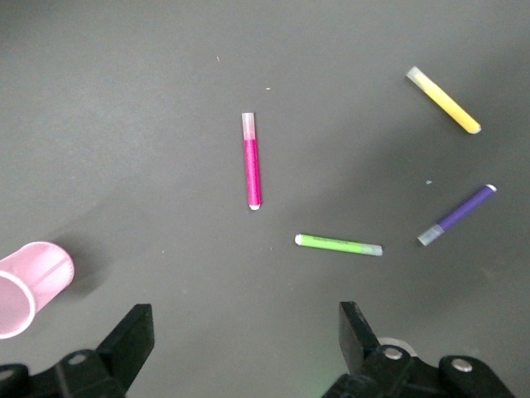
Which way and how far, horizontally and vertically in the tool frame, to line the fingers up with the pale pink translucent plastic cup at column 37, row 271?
To line the gripper up with the pale pink translucent plastic cup at column 37, row 271 in its own frame, it should move 11.1 inches left and 1.8 inches down.
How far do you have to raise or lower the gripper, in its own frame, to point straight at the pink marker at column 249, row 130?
5.3 inches up relative to the gripper axis.
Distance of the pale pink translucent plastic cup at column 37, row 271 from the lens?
15.8 inches from the camera.
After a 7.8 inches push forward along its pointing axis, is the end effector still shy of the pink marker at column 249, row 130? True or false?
True.
